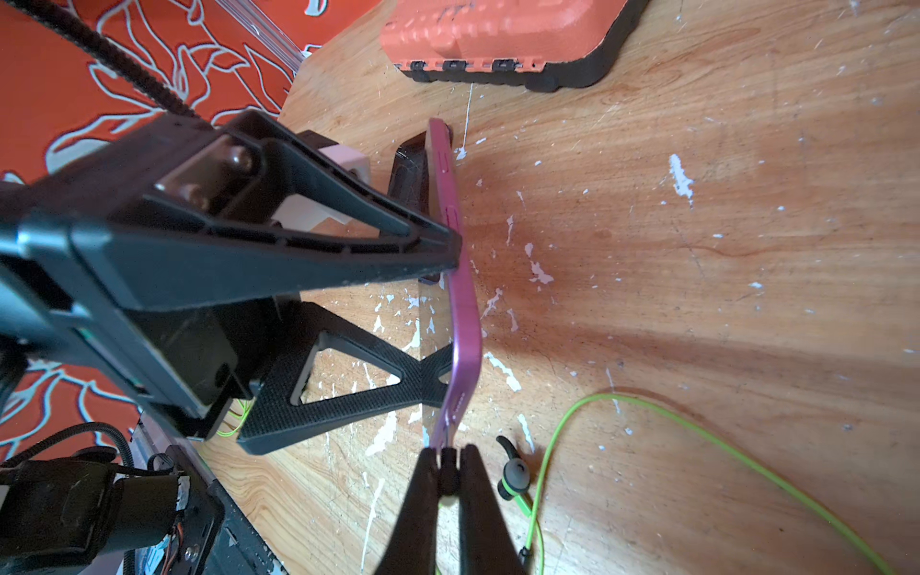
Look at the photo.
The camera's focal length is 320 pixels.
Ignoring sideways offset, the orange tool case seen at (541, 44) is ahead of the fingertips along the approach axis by 198 mm.
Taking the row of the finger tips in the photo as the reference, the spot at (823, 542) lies below it.
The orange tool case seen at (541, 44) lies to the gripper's right.
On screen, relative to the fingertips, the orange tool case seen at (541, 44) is higher.
